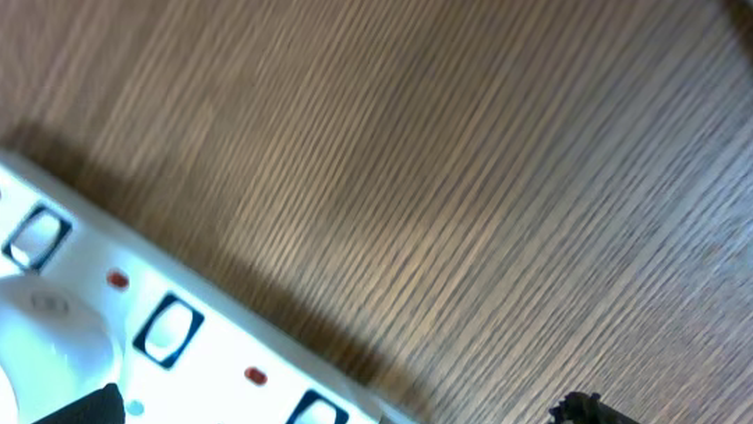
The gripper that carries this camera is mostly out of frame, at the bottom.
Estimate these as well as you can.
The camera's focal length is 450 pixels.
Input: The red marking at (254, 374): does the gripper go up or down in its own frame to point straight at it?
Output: Down.
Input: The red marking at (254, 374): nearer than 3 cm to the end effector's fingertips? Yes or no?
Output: No.
